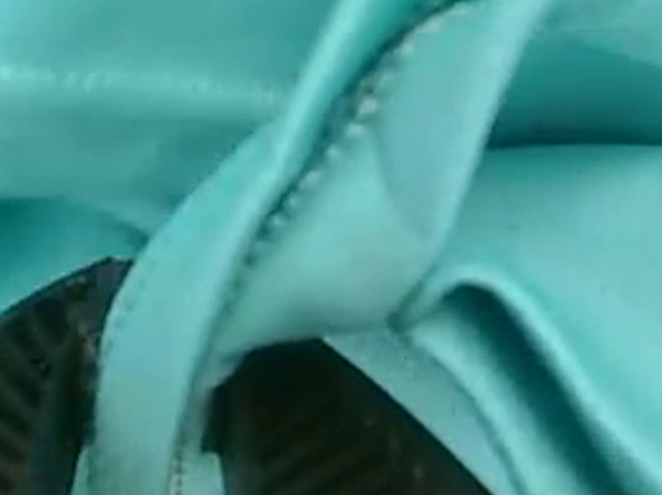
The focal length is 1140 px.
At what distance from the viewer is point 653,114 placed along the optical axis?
118 millimetres

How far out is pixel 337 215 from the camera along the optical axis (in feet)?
0.34

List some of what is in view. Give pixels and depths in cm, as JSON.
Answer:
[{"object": "bundled teal fabric shirt", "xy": [415, 13], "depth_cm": 9.8}]

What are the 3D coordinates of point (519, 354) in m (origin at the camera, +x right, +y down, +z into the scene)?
(0.018, 0.010, 0.116)

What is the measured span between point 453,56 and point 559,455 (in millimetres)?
42

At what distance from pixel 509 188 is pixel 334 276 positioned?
21 millimetres

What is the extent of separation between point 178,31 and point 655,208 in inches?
1.99

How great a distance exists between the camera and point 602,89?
114 millimetres

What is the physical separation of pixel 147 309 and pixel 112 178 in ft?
0.05

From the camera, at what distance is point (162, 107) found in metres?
0.11

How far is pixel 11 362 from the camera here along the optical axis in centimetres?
10.7

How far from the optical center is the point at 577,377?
112mm

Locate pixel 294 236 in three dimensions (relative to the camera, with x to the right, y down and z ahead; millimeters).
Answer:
(-3, -1, 107)

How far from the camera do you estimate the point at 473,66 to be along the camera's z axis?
0.10 metres

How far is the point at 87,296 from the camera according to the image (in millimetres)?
118
